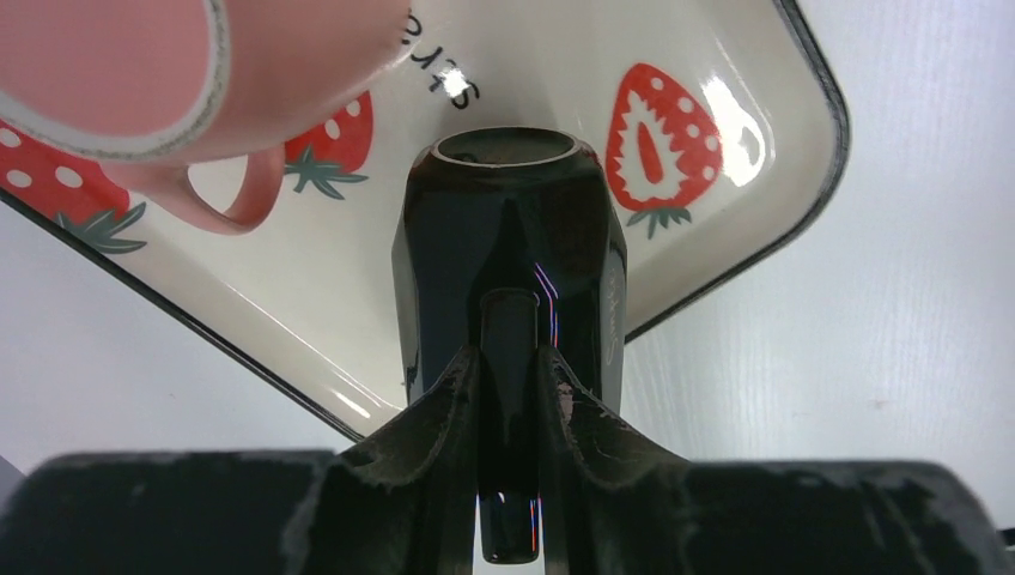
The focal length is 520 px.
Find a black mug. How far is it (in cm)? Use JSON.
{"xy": [509, 252], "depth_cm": 14.8}
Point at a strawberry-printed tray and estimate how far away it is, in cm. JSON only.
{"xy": [685, 83], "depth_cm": 18.9}
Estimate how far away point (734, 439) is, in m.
0.294
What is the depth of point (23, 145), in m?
0.201
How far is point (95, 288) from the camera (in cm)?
23.9
